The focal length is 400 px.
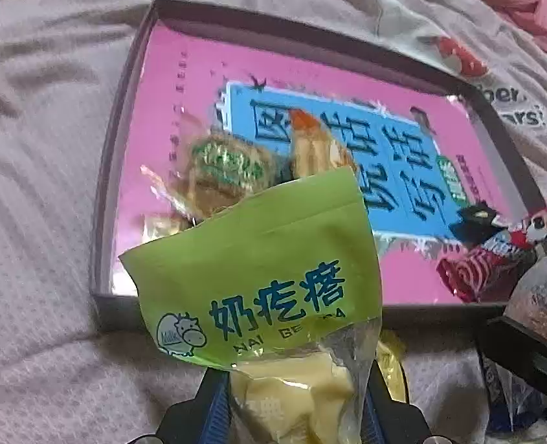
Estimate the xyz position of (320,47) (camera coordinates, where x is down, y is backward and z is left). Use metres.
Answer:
(-0.143, -0.302, -0.036)

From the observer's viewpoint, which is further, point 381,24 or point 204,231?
point 381,24

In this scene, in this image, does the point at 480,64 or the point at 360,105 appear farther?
the point at 480,64

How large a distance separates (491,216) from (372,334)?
0.180 m

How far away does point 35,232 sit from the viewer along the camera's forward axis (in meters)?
0.153

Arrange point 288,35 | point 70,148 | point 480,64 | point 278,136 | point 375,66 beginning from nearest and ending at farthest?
point 70,148 → point 278,136 → point 288,35 → point 375,66 → point 480,64

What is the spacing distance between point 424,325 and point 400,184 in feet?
0.328

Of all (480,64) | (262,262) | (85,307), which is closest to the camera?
(262,262)

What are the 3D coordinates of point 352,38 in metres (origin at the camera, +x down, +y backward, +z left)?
(-0.152, -0.300, -0.062)

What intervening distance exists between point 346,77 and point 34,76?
0.232 m

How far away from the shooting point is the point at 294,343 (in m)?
0.104

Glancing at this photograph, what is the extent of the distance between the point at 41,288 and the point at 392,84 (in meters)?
0.310

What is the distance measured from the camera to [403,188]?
9.93 inches

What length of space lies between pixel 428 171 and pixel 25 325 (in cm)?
26.5

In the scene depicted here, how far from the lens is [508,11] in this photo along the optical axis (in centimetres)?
75.9

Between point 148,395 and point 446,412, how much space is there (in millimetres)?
146

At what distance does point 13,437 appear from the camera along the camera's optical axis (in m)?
0.106

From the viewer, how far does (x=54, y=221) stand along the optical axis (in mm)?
161

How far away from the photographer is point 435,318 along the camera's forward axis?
7.20 inches

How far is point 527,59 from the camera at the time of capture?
0.494 meters

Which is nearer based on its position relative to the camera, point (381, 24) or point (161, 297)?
point (161, 297)

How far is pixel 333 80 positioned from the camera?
299 millimetres

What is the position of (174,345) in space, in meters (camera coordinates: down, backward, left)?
(0.034, -0.107, 0.028)
